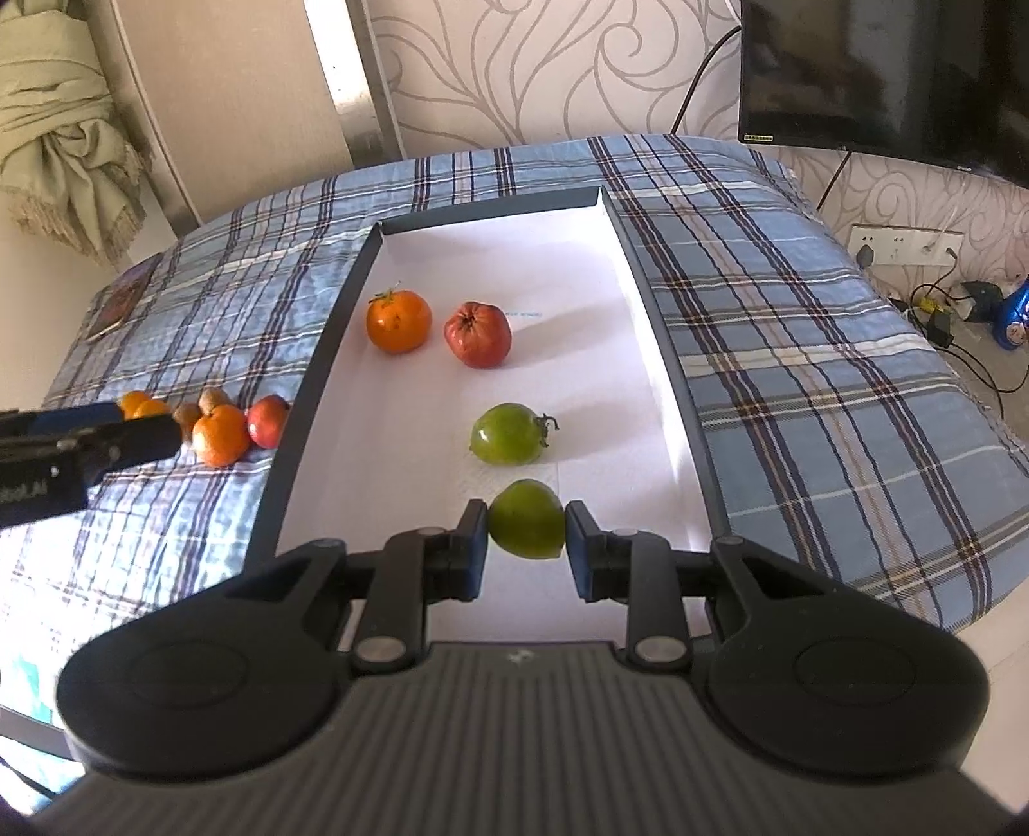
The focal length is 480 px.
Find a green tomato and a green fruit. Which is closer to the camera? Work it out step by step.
Green tomato: at (507, 434), depth ≈ 19.7 cm
Green fruit: at (528, 519), depth ≈ 12.9 cm
Depths: 12.9 < 19.7
Closer to the camera: green fruit
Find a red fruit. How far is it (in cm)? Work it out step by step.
Location: (478, 335)
Endpoints: (454, 313), (506, 357)
Size in the image = √((506 − 454)² + (357 − 313)²) = 68 px
Physical size ≈ 3.5 cm
Distance from the camera = focal length × physical size / size in the image = 480 × 3.5 / 68 = 24.7 cm
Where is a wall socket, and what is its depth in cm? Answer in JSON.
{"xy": [907, 247], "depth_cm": 66.6}
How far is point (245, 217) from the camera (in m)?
0.459
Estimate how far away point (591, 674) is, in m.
0.052
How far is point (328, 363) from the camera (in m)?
0.240
